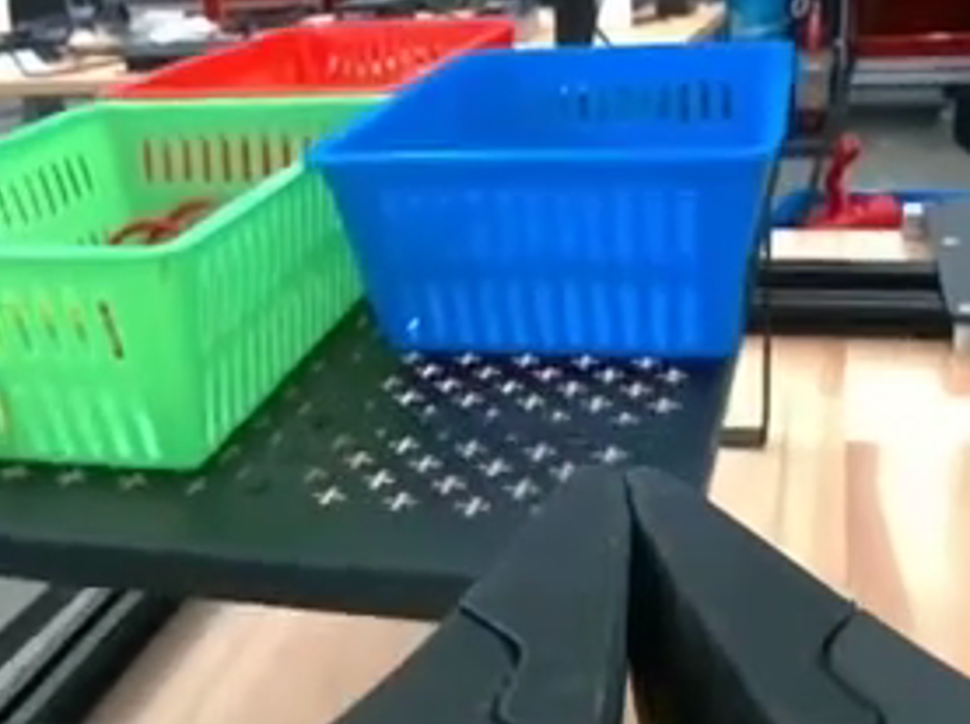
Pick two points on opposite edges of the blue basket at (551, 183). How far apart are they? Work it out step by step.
Real size ≈ 10.0 cm
Edge pixels: (337, 199), (765, 199)
Size in the image = 765 - 337 = 428 px
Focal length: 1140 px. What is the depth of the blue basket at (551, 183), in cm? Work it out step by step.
Distance from the camera = focal length * real size / size in the image = 1140 * 10.0 / 428 = 26.6 cm
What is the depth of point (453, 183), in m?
0.263
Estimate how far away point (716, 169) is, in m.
0.250
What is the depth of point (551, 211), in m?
0.262
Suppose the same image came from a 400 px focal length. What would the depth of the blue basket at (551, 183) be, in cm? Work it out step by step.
Distance from the camera = focal length * real size / size in the image = 400 * 10.0 / 428 = 9.3 cm
